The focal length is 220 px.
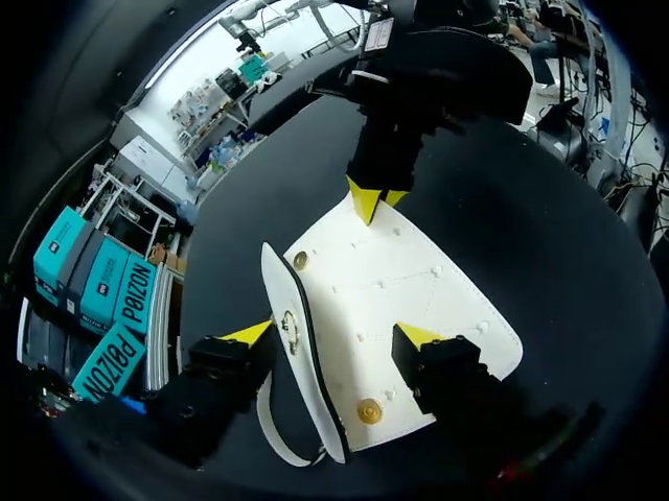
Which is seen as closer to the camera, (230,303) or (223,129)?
(230,303)

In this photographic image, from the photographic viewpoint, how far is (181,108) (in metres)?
3.266

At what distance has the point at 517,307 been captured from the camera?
0.126 metres

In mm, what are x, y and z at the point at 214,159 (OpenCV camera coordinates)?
(-2137, -1602, 3319)

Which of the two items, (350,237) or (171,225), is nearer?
(350,237)

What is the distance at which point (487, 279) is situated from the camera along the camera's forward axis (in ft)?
0.496

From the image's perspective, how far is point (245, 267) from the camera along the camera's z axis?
0.332 metres

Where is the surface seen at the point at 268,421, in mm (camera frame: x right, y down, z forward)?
(-74, 193, 183)

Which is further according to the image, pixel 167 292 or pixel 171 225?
pixel 171 225

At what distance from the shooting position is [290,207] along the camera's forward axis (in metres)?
0.339

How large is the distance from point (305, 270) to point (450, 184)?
0.178 metres

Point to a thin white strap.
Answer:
[274, 443]

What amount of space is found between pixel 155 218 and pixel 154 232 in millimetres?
352

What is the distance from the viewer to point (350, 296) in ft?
0.559

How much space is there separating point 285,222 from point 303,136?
253 mm

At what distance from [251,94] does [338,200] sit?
4.603 m

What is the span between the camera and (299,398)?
185mm

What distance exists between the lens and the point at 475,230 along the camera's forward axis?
6.88 inches
